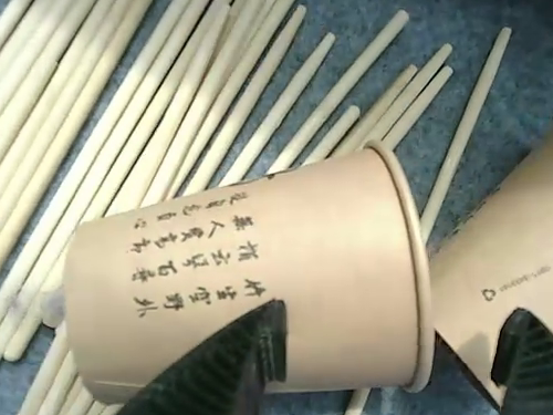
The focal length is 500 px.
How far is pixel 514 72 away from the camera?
16.3 cm

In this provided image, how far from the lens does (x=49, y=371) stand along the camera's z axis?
0.518 ft

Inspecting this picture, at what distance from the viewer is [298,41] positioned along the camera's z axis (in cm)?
16.1

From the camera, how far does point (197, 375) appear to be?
3.87 inches

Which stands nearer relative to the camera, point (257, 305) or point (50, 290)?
point (257, 305)

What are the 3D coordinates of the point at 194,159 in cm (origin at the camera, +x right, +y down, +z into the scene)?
(-2.6, -1.5, 15.9)

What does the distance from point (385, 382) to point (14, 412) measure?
0.375 ft

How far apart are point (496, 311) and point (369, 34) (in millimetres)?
95

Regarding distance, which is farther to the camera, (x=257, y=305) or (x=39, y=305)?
(x=39, y=305)

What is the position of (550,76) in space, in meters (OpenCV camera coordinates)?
(0.092, -0.044, 0.163)

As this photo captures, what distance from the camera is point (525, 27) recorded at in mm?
163

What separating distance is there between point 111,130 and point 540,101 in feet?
0.46

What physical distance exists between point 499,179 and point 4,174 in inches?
6.13

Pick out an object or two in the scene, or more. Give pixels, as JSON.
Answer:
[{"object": "paper cup", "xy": [251, 277]}]

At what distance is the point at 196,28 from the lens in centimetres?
16.1

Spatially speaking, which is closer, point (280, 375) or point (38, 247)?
point (280, 375)

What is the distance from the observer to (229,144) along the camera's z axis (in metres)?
0.16

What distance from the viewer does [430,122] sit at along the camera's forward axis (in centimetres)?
16.2
